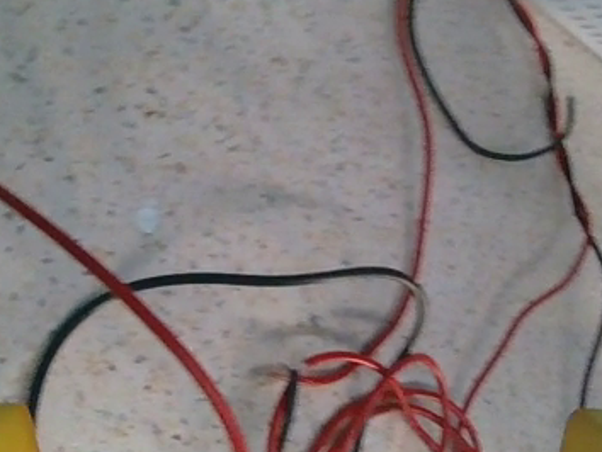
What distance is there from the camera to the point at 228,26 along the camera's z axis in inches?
8.70

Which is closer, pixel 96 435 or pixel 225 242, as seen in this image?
pixel 96 435

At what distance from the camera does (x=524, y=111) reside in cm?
33.7

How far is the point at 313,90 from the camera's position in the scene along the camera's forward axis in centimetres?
24.4

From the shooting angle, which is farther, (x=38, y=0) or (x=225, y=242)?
(x=225, y=242)

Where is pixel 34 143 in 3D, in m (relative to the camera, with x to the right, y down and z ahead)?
(-0.072, -0.022, 0.177)

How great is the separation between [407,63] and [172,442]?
0.175 meters

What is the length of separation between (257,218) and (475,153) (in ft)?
0.426

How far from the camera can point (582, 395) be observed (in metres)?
0.348

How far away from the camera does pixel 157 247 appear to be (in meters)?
0.198

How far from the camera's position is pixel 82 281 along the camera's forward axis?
0.599 ft

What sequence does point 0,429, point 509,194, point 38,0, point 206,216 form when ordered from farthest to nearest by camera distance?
point 509,194, point 206,216, point 38,0, point 0,429

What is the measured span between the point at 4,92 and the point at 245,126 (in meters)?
0.078

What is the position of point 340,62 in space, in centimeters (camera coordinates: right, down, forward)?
(1.5, -6.3, 25.4)

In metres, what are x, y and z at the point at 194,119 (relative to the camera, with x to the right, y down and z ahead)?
(-0.034, -0.034, 0.210)

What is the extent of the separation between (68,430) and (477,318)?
0.185 metres

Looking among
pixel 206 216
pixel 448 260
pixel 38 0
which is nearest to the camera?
pixel 38 0

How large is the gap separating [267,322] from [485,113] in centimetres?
16.0

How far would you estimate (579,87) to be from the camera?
0.377 metres

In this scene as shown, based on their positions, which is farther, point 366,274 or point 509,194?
point 509,194

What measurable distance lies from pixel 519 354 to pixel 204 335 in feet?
0.573

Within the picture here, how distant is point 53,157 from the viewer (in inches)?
7.07

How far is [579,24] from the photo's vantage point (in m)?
0.345
